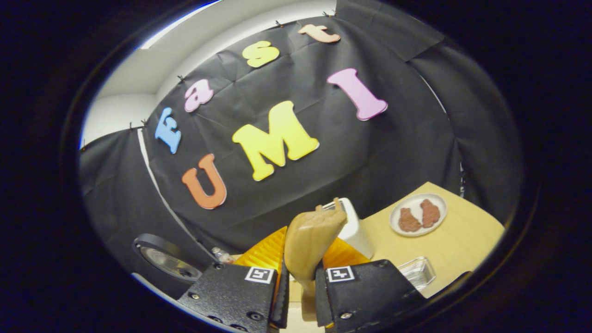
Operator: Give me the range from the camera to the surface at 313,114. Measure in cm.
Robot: 60.6 centimeters
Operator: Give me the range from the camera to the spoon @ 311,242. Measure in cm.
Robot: 7.3 centimeters
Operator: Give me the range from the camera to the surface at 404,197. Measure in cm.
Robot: 56.3 centimeters
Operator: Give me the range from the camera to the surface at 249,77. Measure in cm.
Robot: 62.6 centimeters
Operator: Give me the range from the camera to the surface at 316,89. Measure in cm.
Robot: 58.7 centimeters
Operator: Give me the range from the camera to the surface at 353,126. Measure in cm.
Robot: 57.2 centimeters
